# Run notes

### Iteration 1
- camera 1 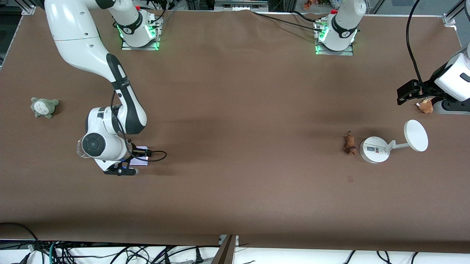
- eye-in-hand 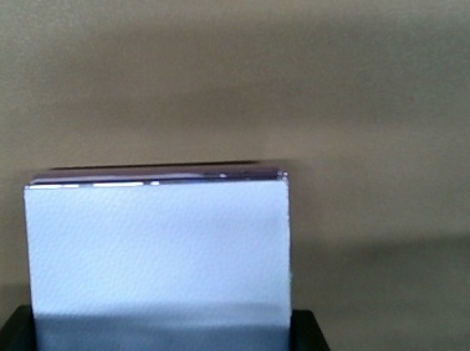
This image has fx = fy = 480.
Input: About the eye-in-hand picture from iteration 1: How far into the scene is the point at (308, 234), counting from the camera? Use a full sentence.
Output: The scene depth at the point at (308, 234) is 15.9 cm.

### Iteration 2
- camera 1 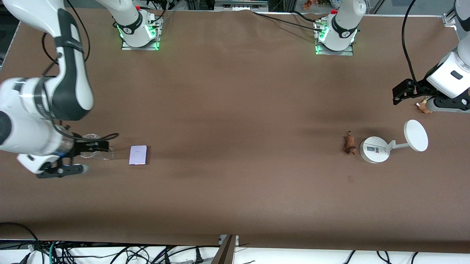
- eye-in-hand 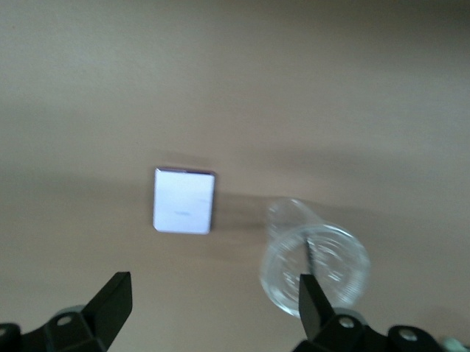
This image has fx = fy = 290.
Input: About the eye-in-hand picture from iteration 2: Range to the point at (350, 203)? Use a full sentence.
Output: The camera is separated from the point at (350, 203) by 40.7 cm.
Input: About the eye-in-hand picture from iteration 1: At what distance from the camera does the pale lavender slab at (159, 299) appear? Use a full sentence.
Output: The z-distance from the camera to the pale lavender slab at (159, 299) is 13.3 cm.
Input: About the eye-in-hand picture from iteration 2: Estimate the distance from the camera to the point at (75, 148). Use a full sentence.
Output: The point at (75, 148) has a depth from the camera of 38.0 cm.
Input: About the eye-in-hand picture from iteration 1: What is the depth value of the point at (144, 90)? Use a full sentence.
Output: The camera sees the point at (144, 90) at a depth of 13.9 cm.
